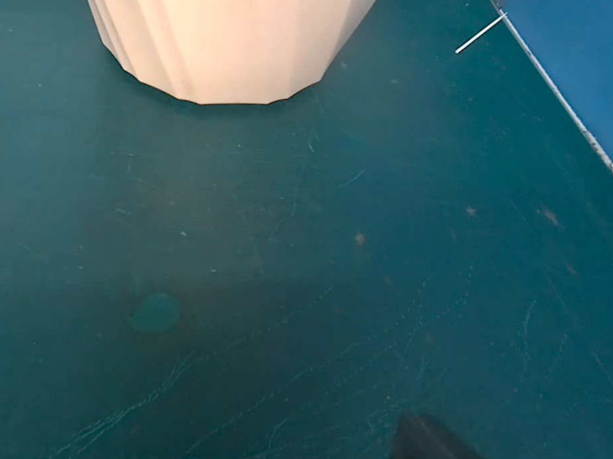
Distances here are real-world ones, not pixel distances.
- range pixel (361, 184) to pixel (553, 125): 12.5 cm.
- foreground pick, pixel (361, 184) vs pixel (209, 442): Pixel (209, 442).
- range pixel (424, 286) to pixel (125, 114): 15.2 cm.
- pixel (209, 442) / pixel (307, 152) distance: 12.9 cm.
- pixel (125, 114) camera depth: 20.4 cm.
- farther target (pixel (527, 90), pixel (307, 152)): Pixel (527, 90).
